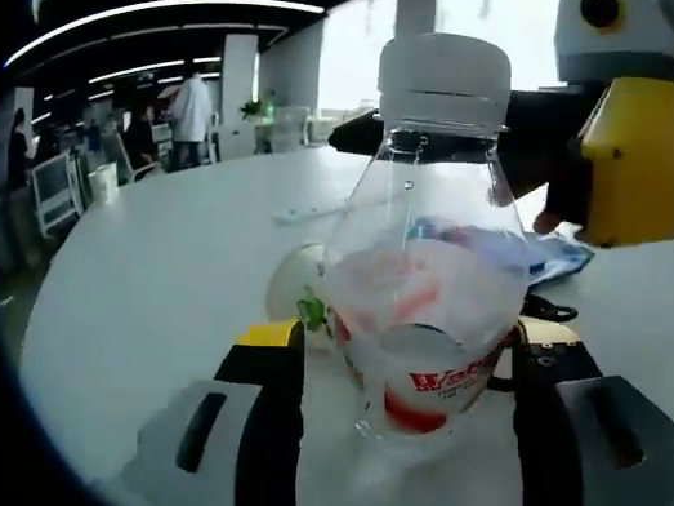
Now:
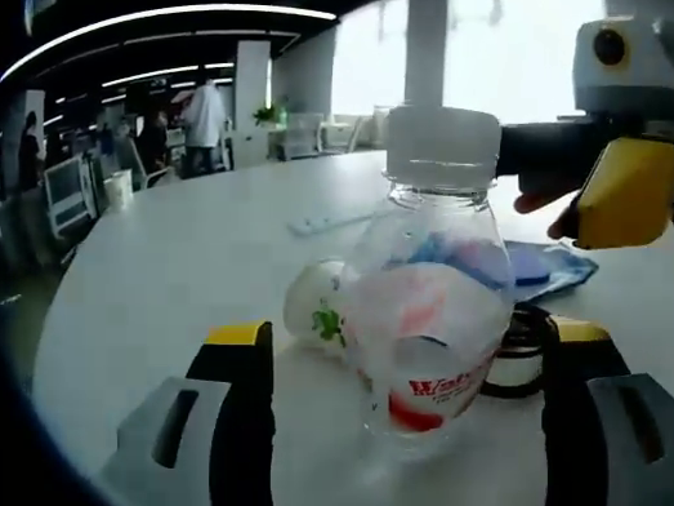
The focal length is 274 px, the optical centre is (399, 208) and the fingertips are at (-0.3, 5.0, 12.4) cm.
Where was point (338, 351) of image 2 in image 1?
[325, 343]
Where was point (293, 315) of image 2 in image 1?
[276, 305]
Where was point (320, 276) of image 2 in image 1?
[304, 263]
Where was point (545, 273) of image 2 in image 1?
[540, 261]
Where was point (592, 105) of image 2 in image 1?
[580, 74]
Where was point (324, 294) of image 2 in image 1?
[308, 281]
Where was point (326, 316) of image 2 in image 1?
[311, 305]
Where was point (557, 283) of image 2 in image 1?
[553, 271]
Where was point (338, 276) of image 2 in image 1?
[322, 262]
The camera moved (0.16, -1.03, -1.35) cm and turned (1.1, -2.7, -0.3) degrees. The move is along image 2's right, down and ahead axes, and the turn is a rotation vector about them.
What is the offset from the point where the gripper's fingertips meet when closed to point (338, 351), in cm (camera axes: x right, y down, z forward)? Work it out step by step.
Match in image 1: (325, 343)
Lens distortion: too large to triangulate
Depth by eye ≈ 16.7 cm
Right of the camera ≈ -4.2 cm
Down from the camera ≈ 9.9 cm
Offset = (right, down, depth) − fingertips = (-4.2, 9.9, 16.7) − (-0.3, 5.0, 12.4) = (-3.9, 4.9, 4.3) cm
Would the fingertips close on that exact spot? no
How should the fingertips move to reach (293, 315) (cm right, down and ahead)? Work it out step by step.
Match in image 1: (276, 305)
Lens distortion: too large to triangulate
Depth by eye ≈ 17.5 cm
Right of the camera ≈ -7.6 cm
Down from the camera ≈ 7.7 cm
Offset = (right, down, depth) − fingertips = (-7.6, 7.7, 17.5) − (-0.3, 5.0, 12.4) = (-7.3, 2.7, 5.1) cm
Would the fingertips close on that exact spot? no
